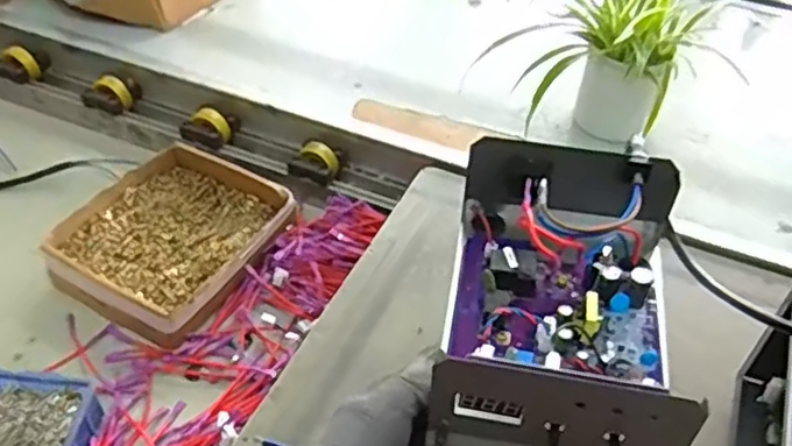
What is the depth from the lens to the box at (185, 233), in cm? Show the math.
Opposite edges: (228, 161), (97, 313)
True size across the view ≈ 21.9 cm
Size in pixels = sqrt((228 - 97)^2 + (313 - 161)^2) = 201 px
Focal length ≈ 730 px
Depth = focal length * true size / size in pixels = 730 * 21.9 / 201 = 79.5 cm
